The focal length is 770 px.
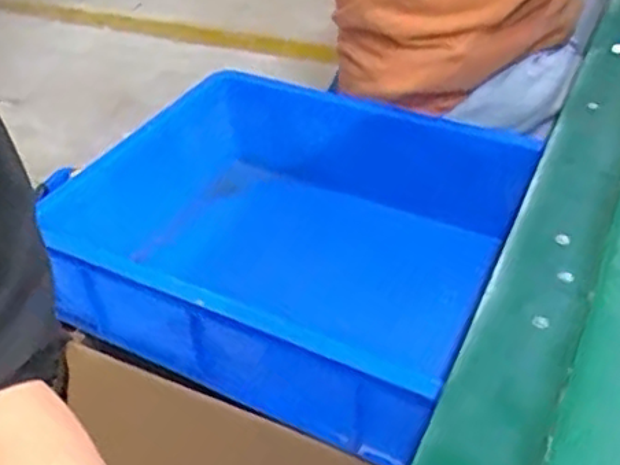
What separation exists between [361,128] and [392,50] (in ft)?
0.382

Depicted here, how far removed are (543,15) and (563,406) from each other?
661mm

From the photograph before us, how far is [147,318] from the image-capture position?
2.528 ft

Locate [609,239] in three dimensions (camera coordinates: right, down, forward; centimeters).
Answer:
(16.5, 0.4, 42.8)

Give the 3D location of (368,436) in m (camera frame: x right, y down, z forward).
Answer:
(0.054, 0.189, 0.710)

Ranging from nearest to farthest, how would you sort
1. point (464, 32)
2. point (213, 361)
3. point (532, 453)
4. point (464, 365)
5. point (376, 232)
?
point (532, 453) < point (464, 365) < point (213, 361) < point (464, 32) < point (376, 232)

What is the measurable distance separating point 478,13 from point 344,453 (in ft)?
1.586

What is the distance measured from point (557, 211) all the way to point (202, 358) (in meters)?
0.425

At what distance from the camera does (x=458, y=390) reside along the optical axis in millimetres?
361

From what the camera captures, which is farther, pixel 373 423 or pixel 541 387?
pixel 373 423

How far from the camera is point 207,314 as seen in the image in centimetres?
70.9

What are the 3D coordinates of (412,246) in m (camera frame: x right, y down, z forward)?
(0.129, 0.017, 0.975)

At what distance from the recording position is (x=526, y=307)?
1.312 ft

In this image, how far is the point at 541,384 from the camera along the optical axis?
36.3 cm

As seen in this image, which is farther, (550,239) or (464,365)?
(550,239)

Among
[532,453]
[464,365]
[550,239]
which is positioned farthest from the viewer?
[550,239]

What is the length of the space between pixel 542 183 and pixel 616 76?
6.50 inches

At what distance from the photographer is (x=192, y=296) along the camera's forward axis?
0.707 m

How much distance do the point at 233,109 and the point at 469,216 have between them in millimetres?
355

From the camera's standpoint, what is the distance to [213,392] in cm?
79.3

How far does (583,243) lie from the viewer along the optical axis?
43.1 cm

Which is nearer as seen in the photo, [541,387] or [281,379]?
[541,387]

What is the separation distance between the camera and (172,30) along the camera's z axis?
2.360m
